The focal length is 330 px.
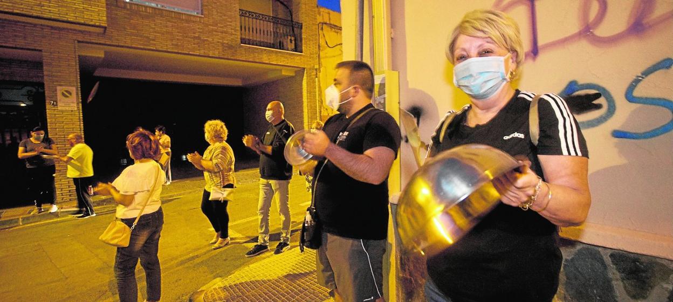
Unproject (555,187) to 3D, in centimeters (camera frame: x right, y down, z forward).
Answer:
(71, 12, 106)

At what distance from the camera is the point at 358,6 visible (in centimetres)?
348

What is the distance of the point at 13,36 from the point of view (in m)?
8.74

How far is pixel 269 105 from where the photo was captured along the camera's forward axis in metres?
4.77

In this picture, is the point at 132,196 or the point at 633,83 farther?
the point at 132,196

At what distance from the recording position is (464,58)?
4.85 feet

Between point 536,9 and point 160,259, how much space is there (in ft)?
18.0

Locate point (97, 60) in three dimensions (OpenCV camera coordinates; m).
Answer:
(-8.74, -3.30, 11.92)

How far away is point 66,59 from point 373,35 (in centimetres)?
1045

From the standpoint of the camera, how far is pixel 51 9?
28.6ft

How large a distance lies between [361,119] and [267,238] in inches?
135

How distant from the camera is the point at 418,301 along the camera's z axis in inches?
114

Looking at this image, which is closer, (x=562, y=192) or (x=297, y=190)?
(x=562, y=192)

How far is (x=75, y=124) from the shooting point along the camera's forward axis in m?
9.48

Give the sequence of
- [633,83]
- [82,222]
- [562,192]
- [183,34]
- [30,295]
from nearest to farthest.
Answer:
[562,192] < [633,83] < [30,295] < [82,222] < [183,34]

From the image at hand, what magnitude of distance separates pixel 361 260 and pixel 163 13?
12440 mm

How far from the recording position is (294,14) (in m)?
15.6

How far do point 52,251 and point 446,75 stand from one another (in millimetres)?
6604

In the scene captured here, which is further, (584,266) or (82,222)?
(82,222)

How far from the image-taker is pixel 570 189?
43.3 inches

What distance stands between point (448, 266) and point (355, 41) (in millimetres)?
2759

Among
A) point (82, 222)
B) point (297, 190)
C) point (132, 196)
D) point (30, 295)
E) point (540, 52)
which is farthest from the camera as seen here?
point (297, 190)

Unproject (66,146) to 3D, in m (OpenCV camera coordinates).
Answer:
(-7.68, -0.13, 9.27)
